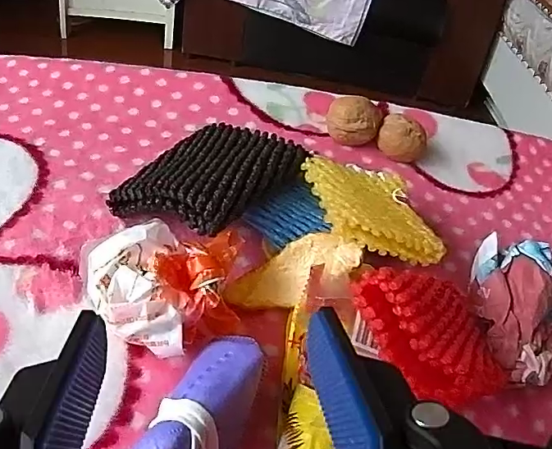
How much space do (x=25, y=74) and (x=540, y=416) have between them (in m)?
0.42

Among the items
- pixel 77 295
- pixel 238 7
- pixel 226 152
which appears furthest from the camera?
pixel 238 7

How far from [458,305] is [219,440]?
0.12 m

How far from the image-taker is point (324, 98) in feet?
1.25

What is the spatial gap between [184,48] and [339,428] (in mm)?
1467

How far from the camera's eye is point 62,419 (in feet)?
0.26

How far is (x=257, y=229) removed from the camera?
0.26 meters

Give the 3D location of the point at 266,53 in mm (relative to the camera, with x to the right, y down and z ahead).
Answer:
(-21, -488, 1396)

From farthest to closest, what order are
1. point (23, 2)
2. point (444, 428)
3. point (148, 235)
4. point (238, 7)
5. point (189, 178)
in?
point (23, 2) → point (238, 7) → point (189, 178) → point (148, 235) → point (444, 428)

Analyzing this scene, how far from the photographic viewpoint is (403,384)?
0.305 ft

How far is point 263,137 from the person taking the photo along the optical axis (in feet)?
1.01

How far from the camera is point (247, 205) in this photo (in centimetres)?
25.0

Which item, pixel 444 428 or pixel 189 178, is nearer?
pixel 444 428

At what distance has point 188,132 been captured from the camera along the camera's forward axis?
1.116ft

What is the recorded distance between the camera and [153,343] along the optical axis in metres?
0.20

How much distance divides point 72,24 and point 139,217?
1507 millimetres

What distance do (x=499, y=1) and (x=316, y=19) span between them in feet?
1.76

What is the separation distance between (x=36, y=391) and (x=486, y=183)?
0.35 m

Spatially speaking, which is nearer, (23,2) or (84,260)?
(84,260)

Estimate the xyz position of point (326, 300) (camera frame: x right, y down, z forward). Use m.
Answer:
(0.020, 0.030, 0.197)

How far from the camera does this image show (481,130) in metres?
0.40

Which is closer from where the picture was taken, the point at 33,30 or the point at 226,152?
the point at 226,152

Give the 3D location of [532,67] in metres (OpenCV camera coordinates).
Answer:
(0.672, -0.385, 1.138)
